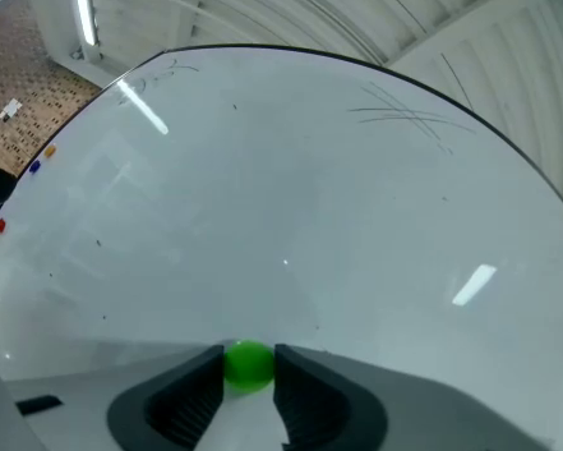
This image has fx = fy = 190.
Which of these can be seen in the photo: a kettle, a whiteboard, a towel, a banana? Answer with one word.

Whiteboard

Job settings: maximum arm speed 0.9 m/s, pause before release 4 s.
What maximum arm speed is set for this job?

0.9 m/s

The point seen at x=250, y=364 to the surface at x=231, y=266, how far?

6.3 cm

Can you tell me which is farther away, the surface at x=110, y=147 or the surface at x=365, y=359?

the surface at x=110, y=147

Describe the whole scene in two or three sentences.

Two dark gripper fingers hold a bright green rounded object in front of a large, glossy white board. The board has a few thin dark scribbles near its top, and some small coloured items sit at its left edge. Behind it are a pale ribbed ceiling or wall, a strip light and a patch of brown brick-like surface.

Work out how far the point seen at x=250, y=364 is from the camera's viewpoint.

9.4 cm

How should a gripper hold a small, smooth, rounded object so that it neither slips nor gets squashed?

Gently, centred between the fingertips

